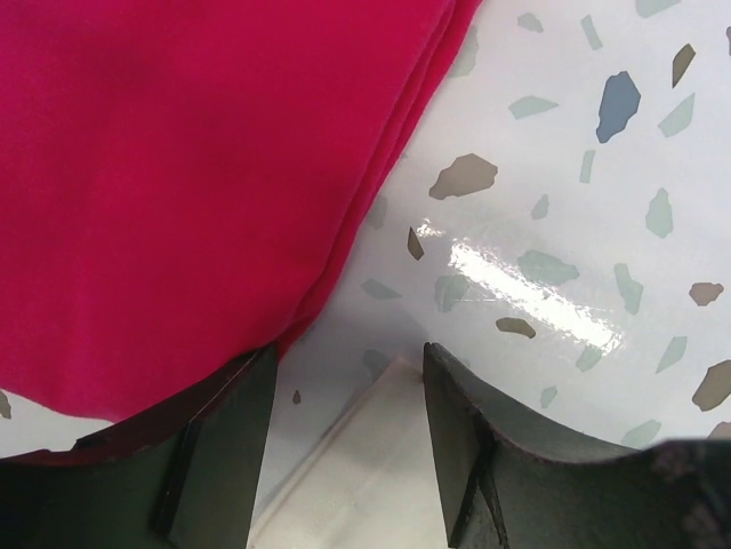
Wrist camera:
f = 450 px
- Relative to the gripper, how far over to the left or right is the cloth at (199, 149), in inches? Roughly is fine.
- Left: 2 inches.
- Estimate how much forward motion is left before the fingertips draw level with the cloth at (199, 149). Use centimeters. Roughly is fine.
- 4 centimeters.
